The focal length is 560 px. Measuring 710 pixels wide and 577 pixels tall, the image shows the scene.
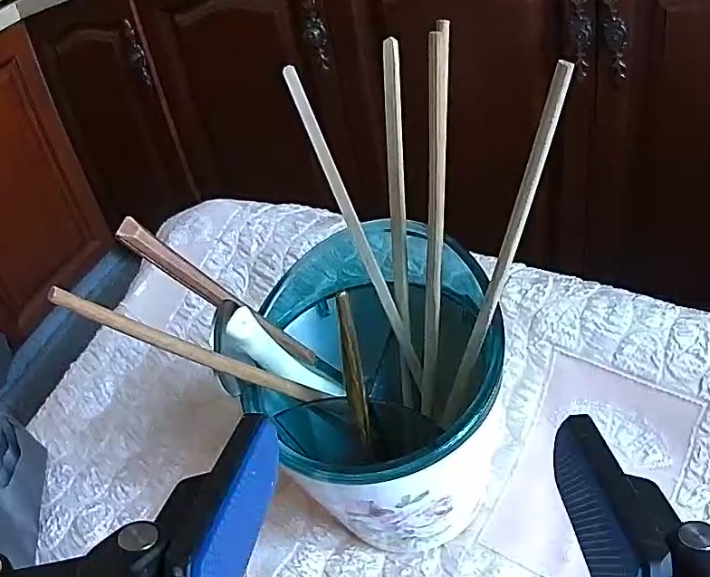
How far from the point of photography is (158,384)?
0.408m

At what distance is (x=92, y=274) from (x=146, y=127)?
1.686 ft

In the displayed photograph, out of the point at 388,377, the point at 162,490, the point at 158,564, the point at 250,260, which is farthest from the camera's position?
the point at 250,260

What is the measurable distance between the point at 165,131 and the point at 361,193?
442 mm

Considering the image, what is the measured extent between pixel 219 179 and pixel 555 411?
0.943 m

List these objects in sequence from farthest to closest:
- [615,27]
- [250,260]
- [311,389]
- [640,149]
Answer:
[640,149] → [615,27] → [250,260] → [311,389]

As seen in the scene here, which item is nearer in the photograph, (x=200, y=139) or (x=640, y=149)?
(x=640, y=149)

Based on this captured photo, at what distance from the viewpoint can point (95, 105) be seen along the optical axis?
111.0cm

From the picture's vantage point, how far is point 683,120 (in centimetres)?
65.1

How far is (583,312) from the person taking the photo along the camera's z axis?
324mm

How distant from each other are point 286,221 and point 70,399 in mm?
234

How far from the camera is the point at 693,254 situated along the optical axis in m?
0.779

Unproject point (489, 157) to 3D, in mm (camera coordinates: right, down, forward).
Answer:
(207, -205, 835)

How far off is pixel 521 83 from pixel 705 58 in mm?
267

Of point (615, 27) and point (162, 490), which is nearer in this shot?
point (162, 490)

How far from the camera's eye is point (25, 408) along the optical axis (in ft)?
3.775

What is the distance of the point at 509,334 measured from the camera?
1.125ft

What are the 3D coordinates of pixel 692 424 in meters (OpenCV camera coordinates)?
(0.195, 0.081, 0.276)

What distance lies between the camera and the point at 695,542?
7.0 centimetres

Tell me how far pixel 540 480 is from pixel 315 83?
74.6 cm

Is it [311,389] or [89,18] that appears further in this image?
[89,18]

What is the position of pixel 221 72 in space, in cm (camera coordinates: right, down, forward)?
(-24.4, -38.3, 92.7)

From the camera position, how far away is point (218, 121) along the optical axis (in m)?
1.011
